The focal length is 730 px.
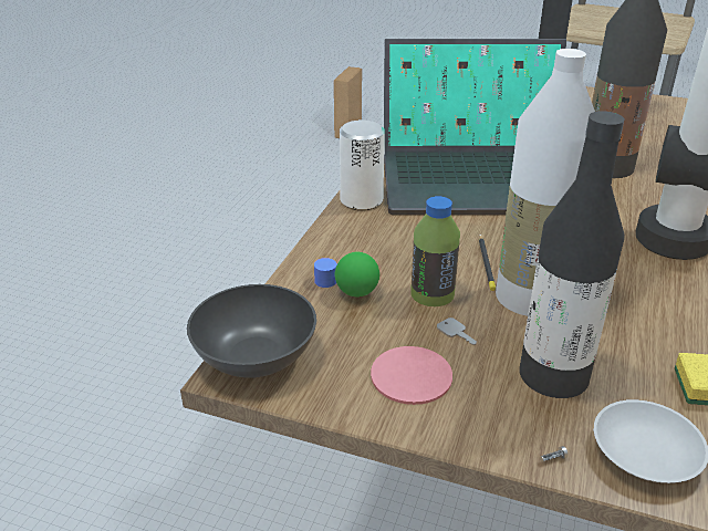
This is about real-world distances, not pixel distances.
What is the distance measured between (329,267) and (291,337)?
129mm

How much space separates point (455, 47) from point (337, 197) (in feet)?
1.08

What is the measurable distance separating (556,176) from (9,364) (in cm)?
149.5

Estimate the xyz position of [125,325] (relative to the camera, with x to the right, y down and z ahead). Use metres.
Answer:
(-0.597, 0.158, 1.909)

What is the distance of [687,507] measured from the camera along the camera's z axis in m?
0.66

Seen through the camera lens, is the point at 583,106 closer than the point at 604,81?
Yes

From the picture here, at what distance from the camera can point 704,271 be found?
97.3 cm

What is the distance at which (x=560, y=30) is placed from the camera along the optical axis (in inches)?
78.50

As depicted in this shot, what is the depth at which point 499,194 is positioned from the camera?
1.13 meters

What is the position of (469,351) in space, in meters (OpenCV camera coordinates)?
(0.133, 0.099, 0.840)

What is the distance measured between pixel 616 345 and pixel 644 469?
0.616 ft

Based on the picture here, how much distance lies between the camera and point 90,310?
1.96 metres

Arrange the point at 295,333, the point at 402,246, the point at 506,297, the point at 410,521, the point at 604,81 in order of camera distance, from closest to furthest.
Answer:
the point at 295,333, the point at 506,297, the point at 402,246, the point at 604,81, the point at 410,521

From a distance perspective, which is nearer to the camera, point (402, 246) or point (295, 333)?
point (295, 333)

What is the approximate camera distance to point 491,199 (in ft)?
3.65

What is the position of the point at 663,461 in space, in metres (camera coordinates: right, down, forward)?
(0.296, 0.188, 0.700)

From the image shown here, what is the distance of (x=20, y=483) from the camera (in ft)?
4.87

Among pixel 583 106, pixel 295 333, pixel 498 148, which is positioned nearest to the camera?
pixel 583 106

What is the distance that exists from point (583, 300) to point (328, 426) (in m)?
0.28

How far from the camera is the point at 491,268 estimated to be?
38.60 inches

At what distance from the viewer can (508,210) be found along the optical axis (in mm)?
856

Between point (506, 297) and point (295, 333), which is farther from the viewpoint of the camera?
point (506, 297)

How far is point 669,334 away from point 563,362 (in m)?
0.20
